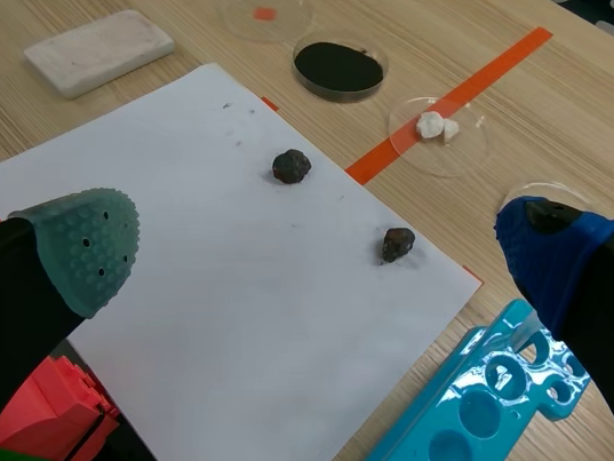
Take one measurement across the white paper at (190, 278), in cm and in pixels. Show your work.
Actual size ≈ 21.3 cm
Edge pixels: (102, 381), (308, 142)
Size in the image = √((308 - 102)² + (381 - 142)²) = 316 px
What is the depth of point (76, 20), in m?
0.408
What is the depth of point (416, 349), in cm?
28.2
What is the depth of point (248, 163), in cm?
34.4
